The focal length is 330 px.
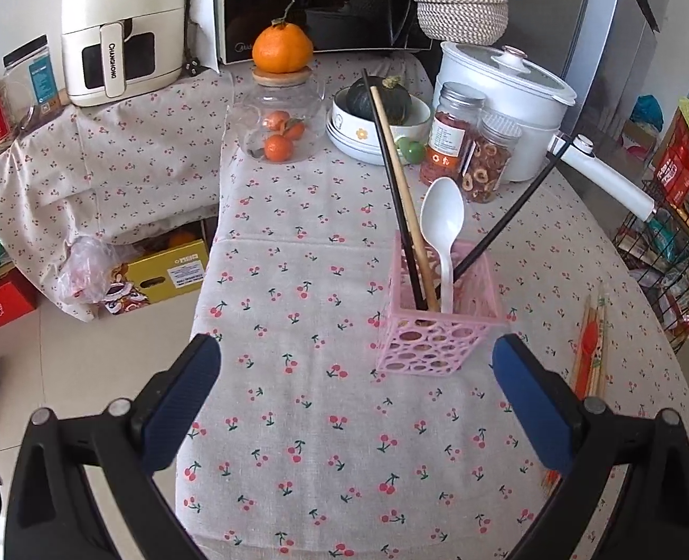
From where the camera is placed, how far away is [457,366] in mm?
252

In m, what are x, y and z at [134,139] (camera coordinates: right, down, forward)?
(-0.356, -0.223, 0.423)

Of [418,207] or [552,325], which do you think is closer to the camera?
[552,325]

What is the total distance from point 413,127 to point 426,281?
0.839ft

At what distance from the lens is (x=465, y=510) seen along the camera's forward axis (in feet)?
0.643

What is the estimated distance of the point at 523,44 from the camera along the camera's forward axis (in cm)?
50.7

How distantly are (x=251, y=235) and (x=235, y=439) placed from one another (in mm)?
217

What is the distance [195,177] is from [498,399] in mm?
594

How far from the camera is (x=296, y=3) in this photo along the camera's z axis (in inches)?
14.64

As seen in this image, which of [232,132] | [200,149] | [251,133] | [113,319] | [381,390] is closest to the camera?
[381,390]

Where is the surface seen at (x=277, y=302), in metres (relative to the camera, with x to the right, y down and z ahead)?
(-0.064, 0.022, 0.305)

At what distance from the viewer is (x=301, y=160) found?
0.444m

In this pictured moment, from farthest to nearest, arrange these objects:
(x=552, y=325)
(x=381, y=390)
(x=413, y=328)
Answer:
(x=552, y=325) > (x=381, y=390) > (x=413, y=328)

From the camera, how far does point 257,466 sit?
0.213m

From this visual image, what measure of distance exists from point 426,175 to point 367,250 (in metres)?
0.164

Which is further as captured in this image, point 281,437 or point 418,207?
point 418,207

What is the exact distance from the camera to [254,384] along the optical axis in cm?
25.5

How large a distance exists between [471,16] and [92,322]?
950 millimetres

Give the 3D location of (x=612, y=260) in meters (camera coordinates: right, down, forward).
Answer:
(0.416, -0.017, 0.377)

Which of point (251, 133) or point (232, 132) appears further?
point (232, 132)

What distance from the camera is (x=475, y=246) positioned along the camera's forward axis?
236mm

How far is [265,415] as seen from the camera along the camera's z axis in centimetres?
24.0

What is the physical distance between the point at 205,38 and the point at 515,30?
0.663 meters
